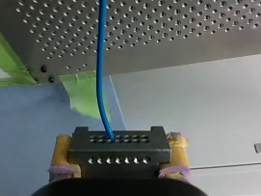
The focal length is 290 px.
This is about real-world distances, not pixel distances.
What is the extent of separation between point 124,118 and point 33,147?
244 millimetres

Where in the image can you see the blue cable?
(101, 51)

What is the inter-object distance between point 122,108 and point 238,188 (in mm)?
568

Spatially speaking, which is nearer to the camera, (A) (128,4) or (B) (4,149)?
(A) (128,4)

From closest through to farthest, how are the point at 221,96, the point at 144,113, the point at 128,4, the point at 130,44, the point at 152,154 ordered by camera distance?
the point at 152,154
the point at 128,4
the point at 130,44
the point at 221,96
the point at 144,113

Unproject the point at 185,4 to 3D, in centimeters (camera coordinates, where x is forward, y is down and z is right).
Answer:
(39.9, -12.6, 7.4)

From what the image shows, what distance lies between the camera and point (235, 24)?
432 millimetres

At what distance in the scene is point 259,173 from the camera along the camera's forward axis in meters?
0.87

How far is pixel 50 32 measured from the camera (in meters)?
0.43

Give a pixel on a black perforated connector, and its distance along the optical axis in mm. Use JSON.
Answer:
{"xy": [118, 158], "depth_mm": 113}

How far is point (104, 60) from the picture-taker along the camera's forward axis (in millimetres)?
484

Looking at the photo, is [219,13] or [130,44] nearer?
[219,13]

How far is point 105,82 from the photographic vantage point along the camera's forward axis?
55.2cm

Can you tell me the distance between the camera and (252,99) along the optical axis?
629 mm

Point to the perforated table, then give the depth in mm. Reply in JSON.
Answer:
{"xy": [181, 22], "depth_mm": 422}

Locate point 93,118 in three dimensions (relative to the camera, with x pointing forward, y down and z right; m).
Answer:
(0.648, 0.046, -0.082)

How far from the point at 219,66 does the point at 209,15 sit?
140mm

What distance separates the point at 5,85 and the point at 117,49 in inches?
9.39

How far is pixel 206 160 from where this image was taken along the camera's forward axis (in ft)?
2.87

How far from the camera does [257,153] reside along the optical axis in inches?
33.46
